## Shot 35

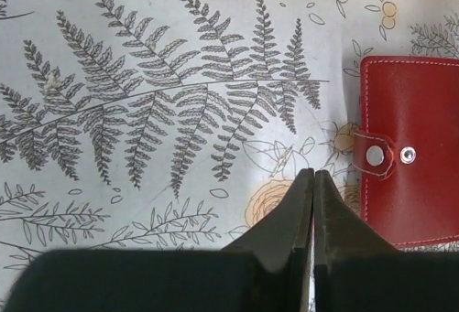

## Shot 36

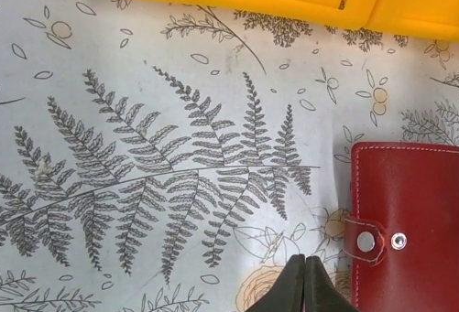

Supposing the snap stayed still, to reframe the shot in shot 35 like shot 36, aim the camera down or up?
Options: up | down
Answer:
up
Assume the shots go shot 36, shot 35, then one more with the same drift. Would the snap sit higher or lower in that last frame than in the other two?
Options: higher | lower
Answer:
higher
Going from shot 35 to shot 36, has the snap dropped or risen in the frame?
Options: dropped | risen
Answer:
dropped
